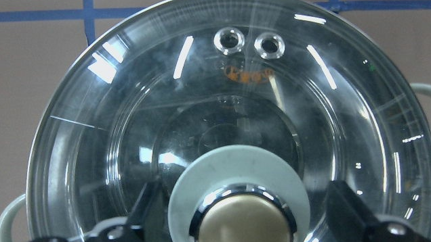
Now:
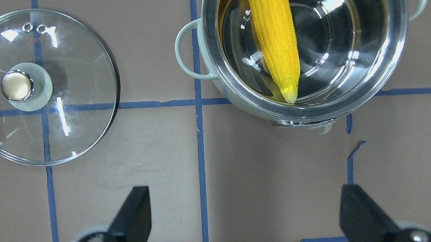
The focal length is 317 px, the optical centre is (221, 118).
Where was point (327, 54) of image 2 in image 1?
hidden
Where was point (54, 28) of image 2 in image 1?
out of view
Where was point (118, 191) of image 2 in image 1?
out of view
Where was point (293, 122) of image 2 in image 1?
out of view
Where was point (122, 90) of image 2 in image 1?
out of view
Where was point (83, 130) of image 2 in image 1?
out of view
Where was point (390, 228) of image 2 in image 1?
on the gripper
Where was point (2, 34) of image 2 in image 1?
out of view
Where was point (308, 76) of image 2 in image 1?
hidden
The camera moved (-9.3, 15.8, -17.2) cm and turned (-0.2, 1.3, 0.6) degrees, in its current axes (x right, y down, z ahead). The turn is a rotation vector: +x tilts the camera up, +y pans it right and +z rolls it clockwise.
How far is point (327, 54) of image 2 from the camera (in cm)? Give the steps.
Match in image 1: hidden, so can't triangulate
Depth ≈ 45.6 cm
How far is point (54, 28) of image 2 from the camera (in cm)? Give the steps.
Match in image 1: out of view, so can't triangulate
Depth ≈ 47.5 cm
